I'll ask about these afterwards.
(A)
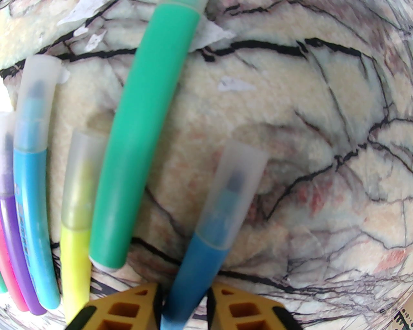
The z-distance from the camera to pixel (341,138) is 7 centimetres.
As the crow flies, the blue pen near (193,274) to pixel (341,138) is 8 centimetres.
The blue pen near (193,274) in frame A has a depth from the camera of 7 centimetres.
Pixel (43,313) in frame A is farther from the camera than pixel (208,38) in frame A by 3 centimetres.
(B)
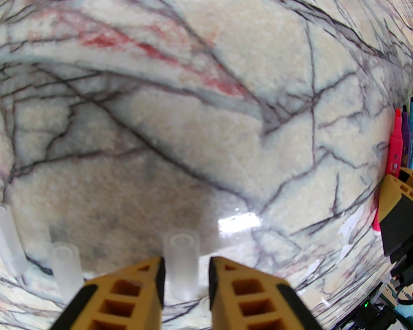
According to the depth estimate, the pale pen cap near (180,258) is 10 centimetres from the camera.
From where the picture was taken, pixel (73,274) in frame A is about 8 centimetres away.
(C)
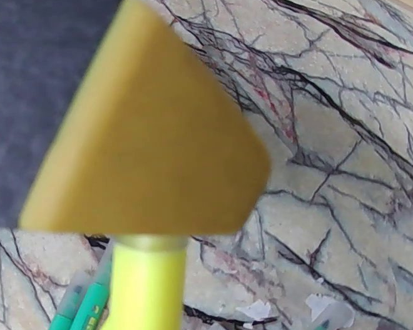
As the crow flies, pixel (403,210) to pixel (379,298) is 7 centimetres.
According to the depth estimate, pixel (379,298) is 26 centimetres from the camera.
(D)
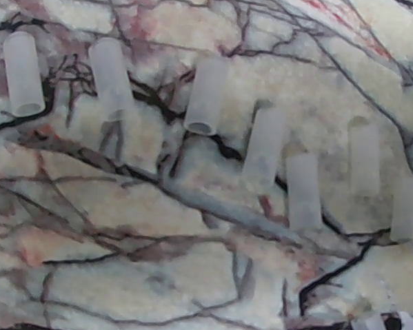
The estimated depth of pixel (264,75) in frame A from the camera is 7 centimetres.
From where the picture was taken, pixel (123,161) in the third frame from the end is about 8 centimetres away.
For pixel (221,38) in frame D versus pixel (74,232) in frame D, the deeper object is pixel (221,38) in frame D.
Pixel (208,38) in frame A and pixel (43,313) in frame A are 18 centimetres apart.
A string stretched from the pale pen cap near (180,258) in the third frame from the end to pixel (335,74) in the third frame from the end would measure 13 centimetres.
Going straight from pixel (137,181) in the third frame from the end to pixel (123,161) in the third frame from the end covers 1 centimetre.
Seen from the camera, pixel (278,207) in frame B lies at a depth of 10 centimetres.
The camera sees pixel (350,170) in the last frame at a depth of 24 centimetres.
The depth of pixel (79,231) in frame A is 7 centimetres.
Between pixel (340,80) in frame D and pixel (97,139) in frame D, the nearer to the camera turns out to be pixel (97,139) in frame D.
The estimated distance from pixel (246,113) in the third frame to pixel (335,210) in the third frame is 11 centimetres.
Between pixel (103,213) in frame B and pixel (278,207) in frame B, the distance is 8 centimetres.
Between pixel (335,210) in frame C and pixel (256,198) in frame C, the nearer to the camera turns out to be pixel (256,198) in frame C.
